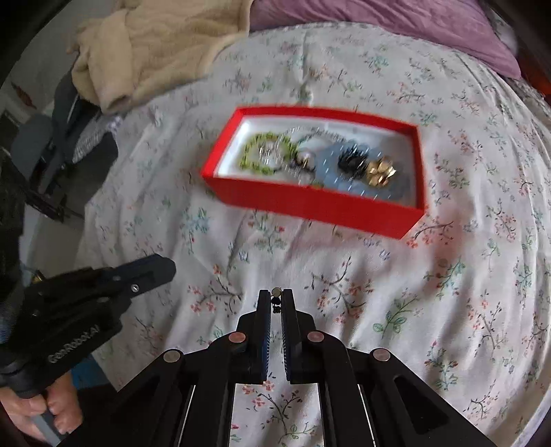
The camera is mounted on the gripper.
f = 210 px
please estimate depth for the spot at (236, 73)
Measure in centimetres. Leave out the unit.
27.7

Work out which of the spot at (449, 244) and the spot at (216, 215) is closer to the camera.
spot at (449, 244)

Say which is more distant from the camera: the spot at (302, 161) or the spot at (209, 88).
spot at (209, 88)

